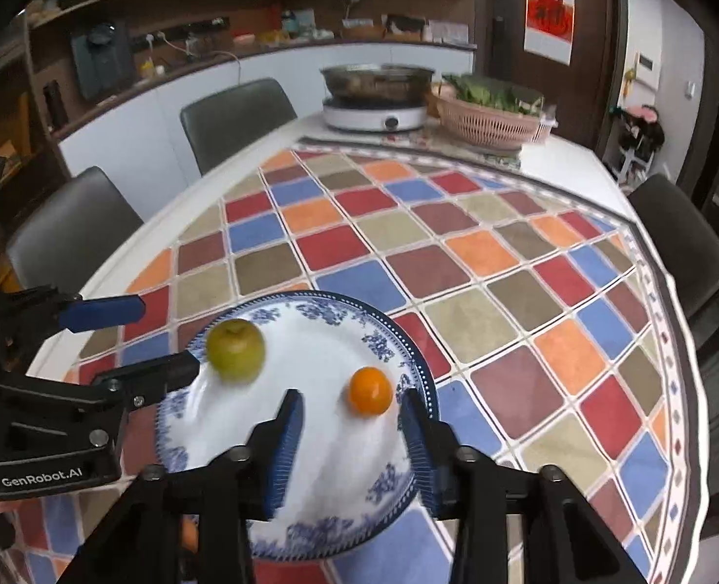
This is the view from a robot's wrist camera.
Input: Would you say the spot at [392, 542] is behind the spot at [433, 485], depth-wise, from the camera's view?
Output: Yes
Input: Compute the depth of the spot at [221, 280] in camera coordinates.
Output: About 30.5 cm
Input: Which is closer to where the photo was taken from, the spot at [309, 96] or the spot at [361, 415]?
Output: The spot at [361, 415]
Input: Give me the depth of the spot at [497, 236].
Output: About 34.3 cm
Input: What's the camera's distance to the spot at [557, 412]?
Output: About 19.3 cm
